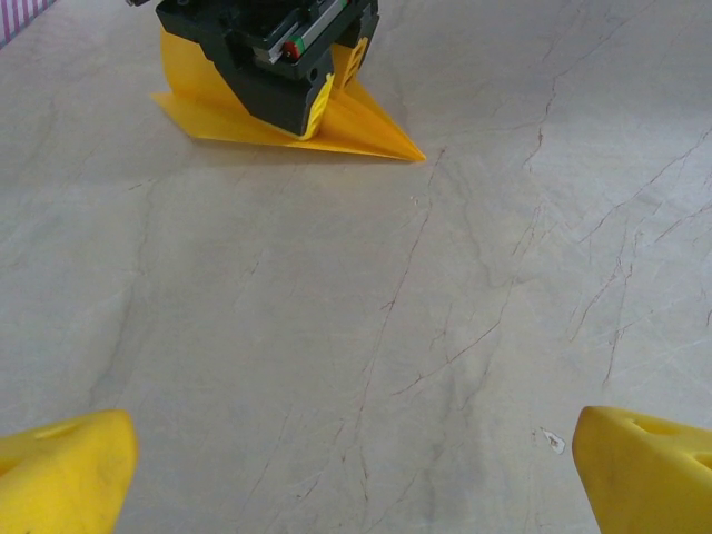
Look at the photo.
Order the plane at (367, 132) and the spot at pixel (451, 308) by distance to the camera: which is closest?
the spot at pixel (451, 308)
How far is the spot at pixel (594, 324) from me, looking through this camera (m)?
0.195 m
From where this photo was taken, how far away is the spot at pixel (322, 414) (m)?
0.203 m
Taking the spot at pixel (107, 446) as the reference, how far behind it is the spot at pixel (309, 214) in depth (m)?
0.168 m
Compute the depth of the spot at pixel (620, 340) in camera coordinates. In m, please.
0.190 m
